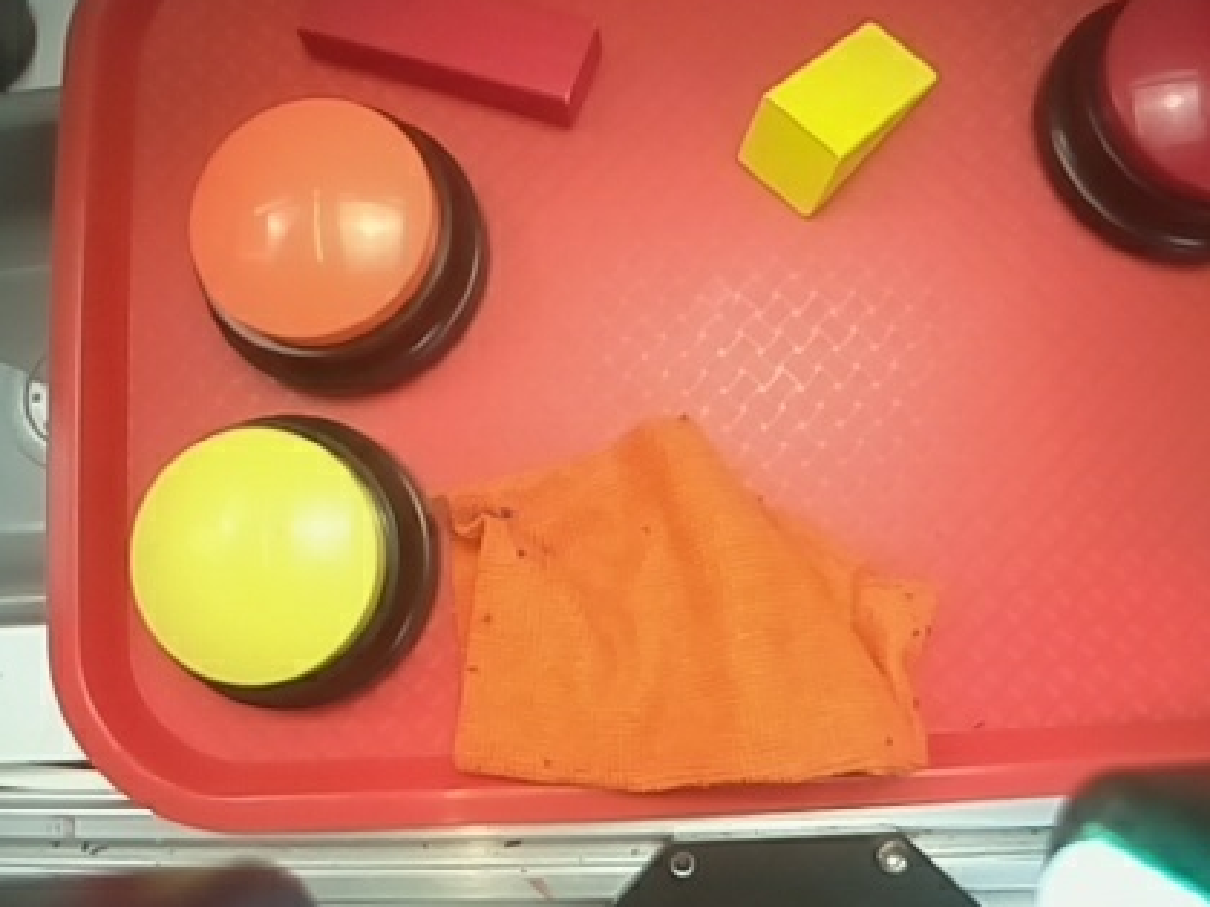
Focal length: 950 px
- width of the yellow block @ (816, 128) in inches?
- Close to 1.3 in.
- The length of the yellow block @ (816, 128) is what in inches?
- 2.4 in or so.
